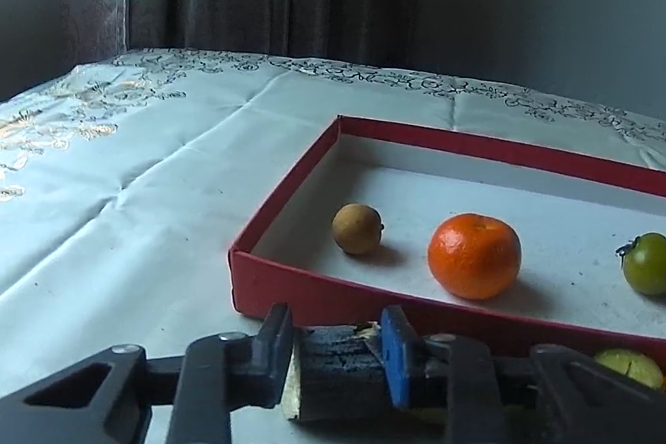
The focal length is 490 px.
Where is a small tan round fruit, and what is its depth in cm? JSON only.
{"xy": [358, 223], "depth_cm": 24.6}
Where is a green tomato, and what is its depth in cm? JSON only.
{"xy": [648, 259], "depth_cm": 22.5}
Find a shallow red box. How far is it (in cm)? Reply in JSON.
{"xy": [572, 209], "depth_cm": 31.5}
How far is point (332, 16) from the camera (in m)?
1.14
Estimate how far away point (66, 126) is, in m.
0.39
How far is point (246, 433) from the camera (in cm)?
15.5
